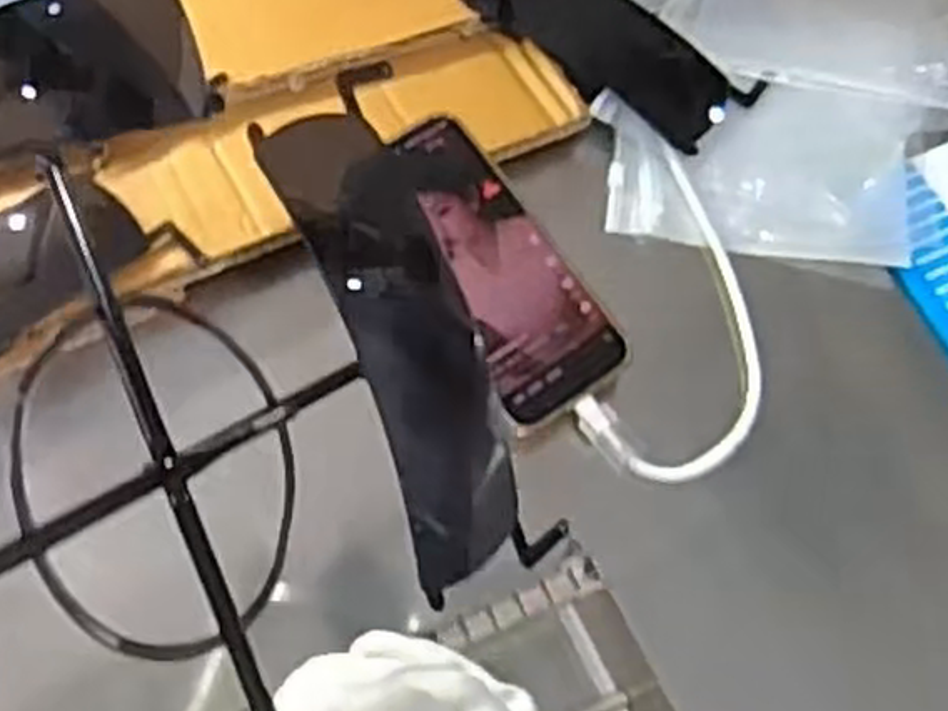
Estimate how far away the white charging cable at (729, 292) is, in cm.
60.8
